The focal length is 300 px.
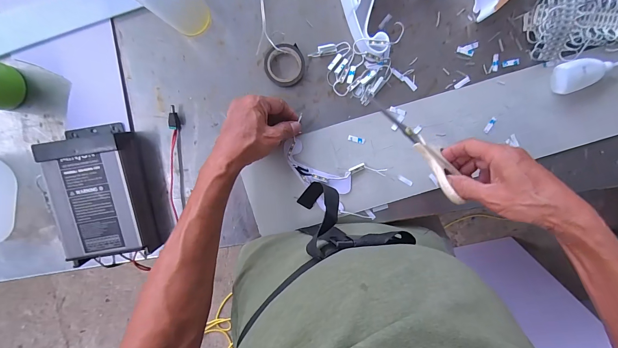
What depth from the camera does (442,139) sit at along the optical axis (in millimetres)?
456

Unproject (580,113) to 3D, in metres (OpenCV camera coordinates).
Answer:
(0.419, -0.093, 0.461)

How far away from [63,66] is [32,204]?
209 millimetres

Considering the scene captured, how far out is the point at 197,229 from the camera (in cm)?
31.6

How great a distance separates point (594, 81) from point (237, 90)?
20.39 inches

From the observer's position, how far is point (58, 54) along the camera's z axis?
422 mm

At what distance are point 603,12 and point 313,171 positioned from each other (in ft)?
1.528

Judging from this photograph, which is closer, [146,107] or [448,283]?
[448,283]

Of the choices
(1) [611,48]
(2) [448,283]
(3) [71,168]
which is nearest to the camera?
(2) [448,283]

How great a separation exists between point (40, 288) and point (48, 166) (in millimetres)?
1206

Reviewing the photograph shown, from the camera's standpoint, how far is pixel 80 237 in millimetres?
406

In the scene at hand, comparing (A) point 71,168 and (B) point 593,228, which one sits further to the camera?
(A) point 71,168

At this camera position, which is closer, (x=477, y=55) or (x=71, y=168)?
(x=71, y=168)

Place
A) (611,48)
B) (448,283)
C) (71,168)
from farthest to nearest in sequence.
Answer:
(611,48) → (71,168) → (448,283)

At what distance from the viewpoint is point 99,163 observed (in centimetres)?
39.3

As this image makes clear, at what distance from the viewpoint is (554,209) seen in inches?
11.28

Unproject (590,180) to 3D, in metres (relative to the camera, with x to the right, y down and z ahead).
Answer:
(0.456, 0.011, 0.482)

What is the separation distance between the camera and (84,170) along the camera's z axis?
39.4cm

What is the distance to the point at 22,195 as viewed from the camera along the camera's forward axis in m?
0.443

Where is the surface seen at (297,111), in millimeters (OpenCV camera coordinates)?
(-17, -93, 443)

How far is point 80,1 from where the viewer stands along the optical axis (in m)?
0.427

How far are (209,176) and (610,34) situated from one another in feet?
1.929

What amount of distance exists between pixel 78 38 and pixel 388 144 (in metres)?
0.467
